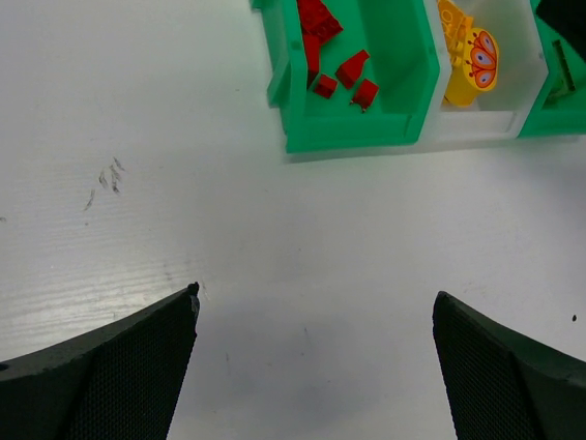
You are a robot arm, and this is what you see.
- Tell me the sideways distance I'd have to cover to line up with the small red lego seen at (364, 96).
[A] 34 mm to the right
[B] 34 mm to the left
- [A]
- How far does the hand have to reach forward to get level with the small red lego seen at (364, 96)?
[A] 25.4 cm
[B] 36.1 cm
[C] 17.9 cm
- [A]
